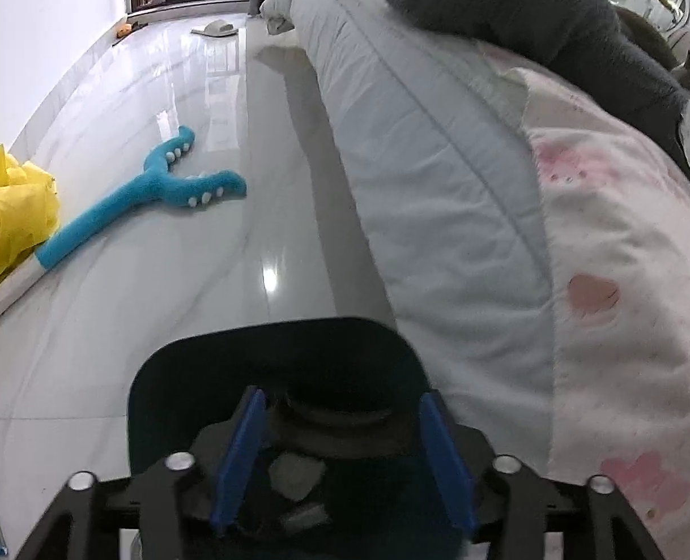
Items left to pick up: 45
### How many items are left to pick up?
There are 45 items left to pick up.

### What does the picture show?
A gripper with blue-lined fingers is over a dark bin on a glossy white floor, beside a bed with pink-patterned bedding and near a blue forked object and something yellow.

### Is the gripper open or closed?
The gripper is open.

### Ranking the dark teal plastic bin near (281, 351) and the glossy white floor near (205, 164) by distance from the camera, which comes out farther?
the glossy white floor

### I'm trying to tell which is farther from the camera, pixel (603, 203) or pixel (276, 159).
pixel (276, 159)

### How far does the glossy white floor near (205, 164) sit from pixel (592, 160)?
74.2cm

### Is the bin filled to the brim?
No, the bin is mostly empty, with only a few things at the bottom.

